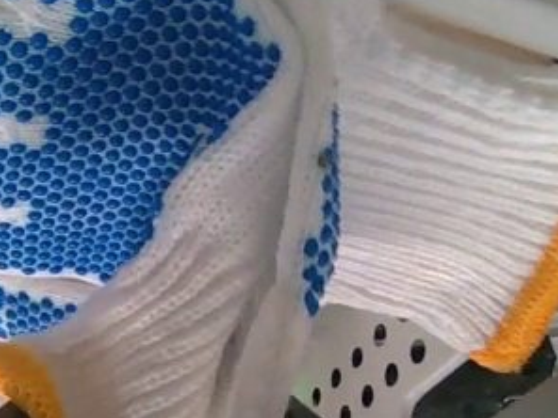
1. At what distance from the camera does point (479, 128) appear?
0.161 m
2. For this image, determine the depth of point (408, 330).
0.241 m
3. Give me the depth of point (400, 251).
0.185 m
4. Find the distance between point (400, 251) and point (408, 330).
0.064 m
